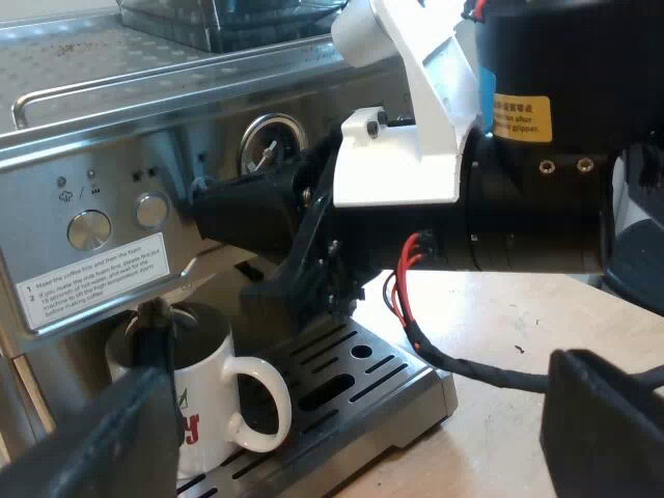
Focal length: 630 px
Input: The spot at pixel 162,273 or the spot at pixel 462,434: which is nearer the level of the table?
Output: The spot at pixel 462,434 is lower.
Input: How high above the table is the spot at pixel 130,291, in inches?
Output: Its height is 9.2 in.
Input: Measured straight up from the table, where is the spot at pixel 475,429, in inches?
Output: It's 0.0 in up.
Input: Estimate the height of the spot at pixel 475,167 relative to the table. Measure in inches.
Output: It's 12.4 in up.
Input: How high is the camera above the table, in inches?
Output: It's 15.9 in up.
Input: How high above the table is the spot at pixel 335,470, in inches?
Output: It's 1.4 in up.
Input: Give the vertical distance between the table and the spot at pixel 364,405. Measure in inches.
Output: Its height is 2.3 in.
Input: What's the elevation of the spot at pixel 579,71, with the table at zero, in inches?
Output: It's 13.9 in up.
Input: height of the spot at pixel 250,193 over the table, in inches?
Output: Its height is 11.4 in.
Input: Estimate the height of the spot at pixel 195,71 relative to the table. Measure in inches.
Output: It's 12.9 in up.
